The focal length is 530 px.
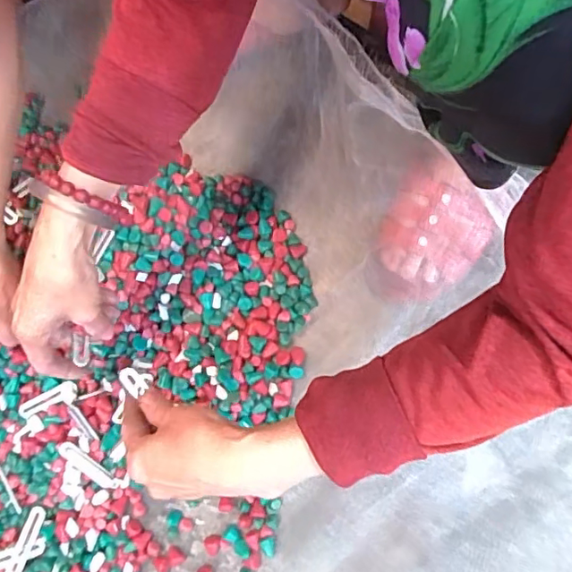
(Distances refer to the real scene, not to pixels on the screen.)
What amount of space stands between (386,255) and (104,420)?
0.314m

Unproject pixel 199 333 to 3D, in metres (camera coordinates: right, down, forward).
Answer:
(-0.081, 0.043, 0.514)

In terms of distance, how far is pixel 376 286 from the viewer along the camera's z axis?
0.495 meters

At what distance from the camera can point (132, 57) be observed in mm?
349

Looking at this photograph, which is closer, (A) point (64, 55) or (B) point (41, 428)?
(B) point (41, 428)

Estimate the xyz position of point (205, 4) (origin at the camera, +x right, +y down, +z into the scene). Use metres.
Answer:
(-0.052, -0.185, 0.341)

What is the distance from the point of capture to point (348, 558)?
47.1 cm

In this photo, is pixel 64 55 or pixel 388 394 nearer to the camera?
pixel 388 394

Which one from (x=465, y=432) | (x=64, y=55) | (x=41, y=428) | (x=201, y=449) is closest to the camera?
(x=465, y=432)

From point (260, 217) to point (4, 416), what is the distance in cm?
31.3

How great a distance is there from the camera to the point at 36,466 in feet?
1.731

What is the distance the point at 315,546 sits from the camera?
0.480 metres

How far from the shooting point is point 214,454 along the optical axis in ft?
1.075

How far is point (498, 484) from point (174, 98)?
0.412 m

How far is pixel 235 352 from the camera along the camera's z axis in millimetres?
508

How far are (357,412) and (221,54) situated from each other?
26.3cm

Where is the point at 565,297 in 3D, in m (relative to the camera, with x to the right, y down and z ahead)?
(0.119, 0.004, 0.221)

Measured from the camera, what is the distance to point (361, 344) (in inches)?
19.28

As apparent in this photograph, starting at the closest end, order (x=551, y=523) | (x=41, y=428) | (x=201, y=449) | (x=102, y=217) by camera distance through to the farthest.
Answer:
(x=201, y=449) < (x=102, y=217) < (x=551, y=523) < (x=41, y=428)

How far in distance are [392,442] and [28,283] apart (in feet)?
0.897

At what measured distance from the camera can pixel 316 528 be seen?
483 mm

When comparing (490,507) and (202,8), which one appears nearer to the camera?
(202,8)

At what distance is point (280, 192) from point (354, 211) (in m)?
0.087
